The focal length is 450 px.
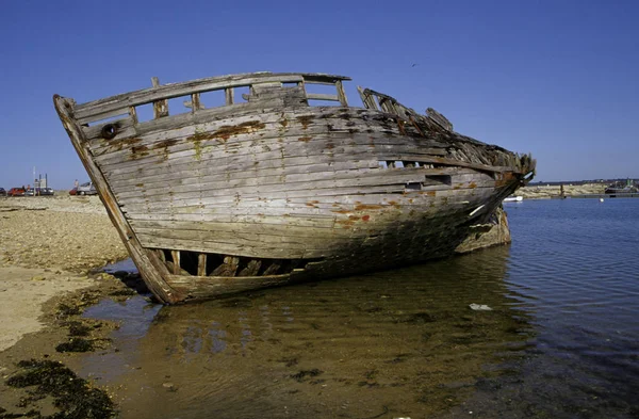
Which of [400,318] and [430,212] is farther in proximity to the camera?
[430,212]

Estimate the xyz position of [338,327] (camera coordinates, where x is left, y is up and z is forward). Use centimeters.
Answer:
(-29, -185, 704)

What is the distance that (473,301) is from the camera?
8680mm

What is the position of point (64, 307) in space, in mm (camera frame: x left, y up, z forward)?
(4531, -1741, 7992)

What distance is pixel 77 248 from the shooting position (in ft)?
48.7

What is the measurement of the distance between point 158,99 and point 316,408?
5.71 m

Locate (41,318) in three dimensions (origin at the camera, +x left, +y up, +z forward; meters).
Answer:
(4.50, -1.75, 7.27)

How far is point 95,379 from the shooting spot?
5.04m

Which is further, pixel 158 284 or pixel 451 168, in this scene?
pixel 451 168

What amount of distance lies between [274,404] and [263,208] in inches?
156

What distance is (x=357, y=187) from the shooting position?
335 inches

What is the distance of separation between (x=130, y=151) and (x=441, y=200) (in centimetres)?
636

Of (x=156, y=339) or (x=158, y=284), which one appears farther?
(x=158, y=284)

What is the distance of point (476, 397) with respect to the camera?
462 centimetres

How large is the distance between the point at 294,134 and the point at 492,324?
4.56 meters

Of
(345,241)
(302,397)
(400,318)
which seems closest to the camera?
(302,397)

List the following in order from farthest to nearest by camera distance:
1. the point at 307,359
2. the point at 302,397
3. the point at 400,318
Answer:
the point at 400,318, the point at 307,359, the point at 302,397

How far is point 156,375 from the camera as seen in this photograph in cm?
520

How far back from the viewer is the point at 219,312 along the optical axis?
7926 mm

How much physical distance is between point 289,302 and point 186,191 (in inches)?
111

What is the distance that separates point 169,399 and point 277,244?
12.8ft

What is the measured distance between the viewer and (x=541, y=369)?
531 centimetres

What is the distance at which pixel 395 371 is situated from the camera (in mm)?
5262
